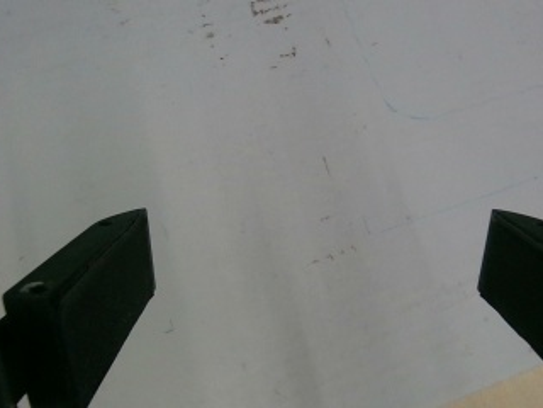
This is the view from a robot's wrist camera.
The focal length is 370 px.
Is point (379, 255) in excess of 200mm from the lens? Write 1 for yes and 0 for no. 1
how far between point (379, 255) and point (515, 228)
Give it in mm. About 185mm.
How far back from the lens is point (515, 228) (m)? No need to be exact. About 0.08m.
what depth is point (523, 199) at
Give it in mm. About 279mm.
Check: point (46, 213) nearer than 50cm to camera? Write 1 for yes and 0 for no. 1
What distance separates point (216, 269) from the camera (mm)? About 253mm.
